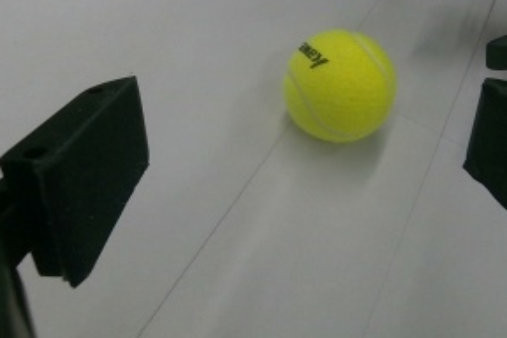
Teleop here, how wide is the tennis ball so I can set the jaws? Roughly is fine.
0.06 m
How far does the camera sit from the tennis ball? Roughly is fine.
0.20 m
